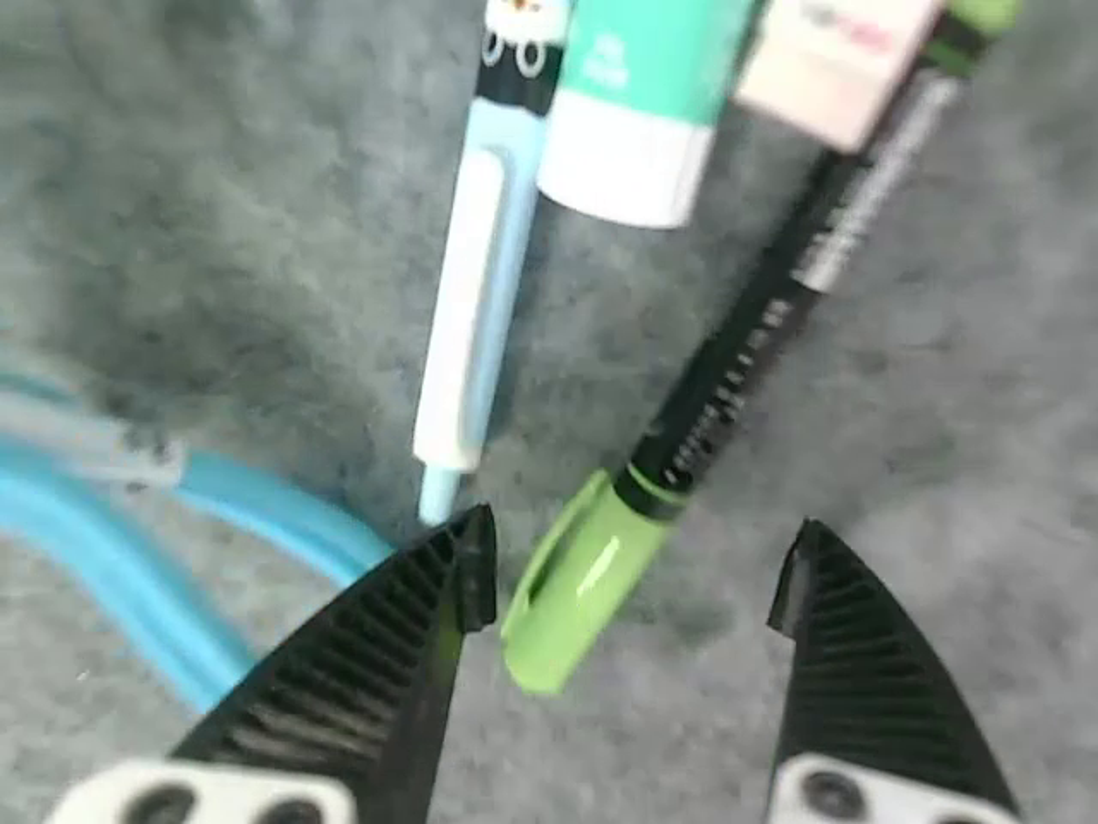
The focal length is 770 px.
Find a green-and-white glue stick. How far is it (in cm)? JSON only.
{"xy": [644, 103], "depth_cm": 8.8}
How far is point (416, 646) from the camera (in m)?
0.099
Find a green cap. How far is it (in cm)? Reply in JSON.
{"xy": [587, 584], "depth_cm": 12.3}
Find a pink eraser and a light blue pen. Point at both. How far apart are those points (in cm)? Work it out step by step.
Pink eraser: pixel (841, 59), depth ≈ 8.9 cm
Light blue pen: pixel (474, 328), depth ≈ 10.8 cm
Offset across the image ≈ 5.3 cm
Depth offset = 10.8 − 8.9 = 1.9 cm
Total distance = √(offset across the image² + depth offset²) = √(5.3² + 1.9²) = 5.6 cm
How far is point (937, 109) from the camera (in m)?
0.095
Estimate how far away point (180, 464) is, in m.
0.125
